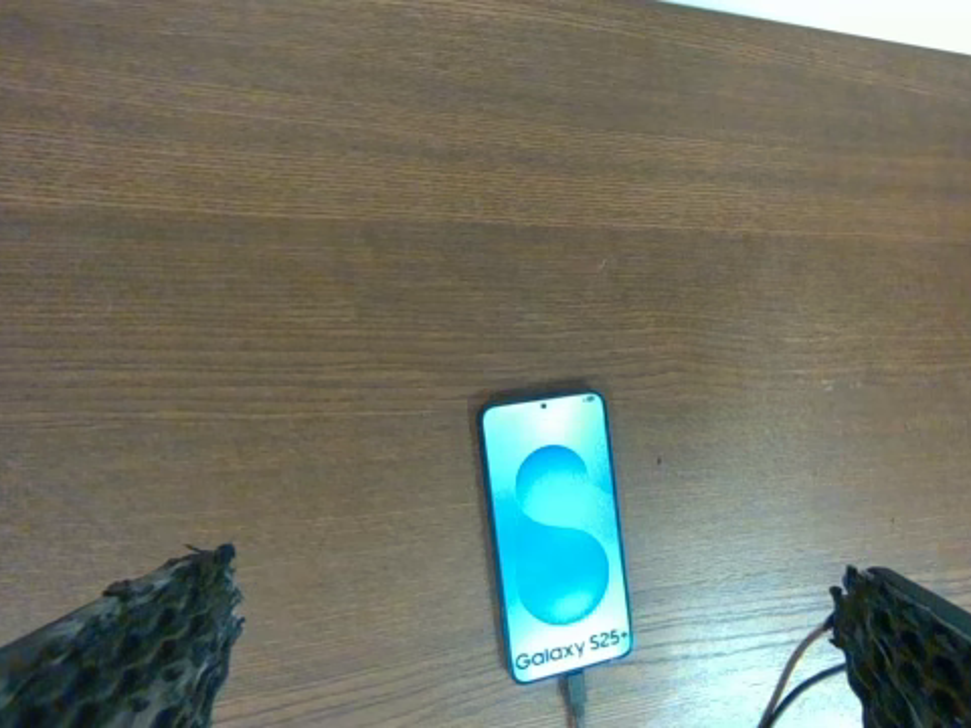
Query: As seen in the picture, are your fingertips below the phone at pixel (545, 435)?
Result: Yes.
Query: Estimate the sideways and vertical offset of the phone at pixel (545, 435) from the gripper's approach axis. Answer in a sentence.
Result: It's 0.2 cm left and 12.7 cm down.
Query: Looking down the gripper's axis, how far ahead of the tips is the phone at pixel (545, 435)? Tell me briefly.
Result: 24.6 cm in the pointing direction.
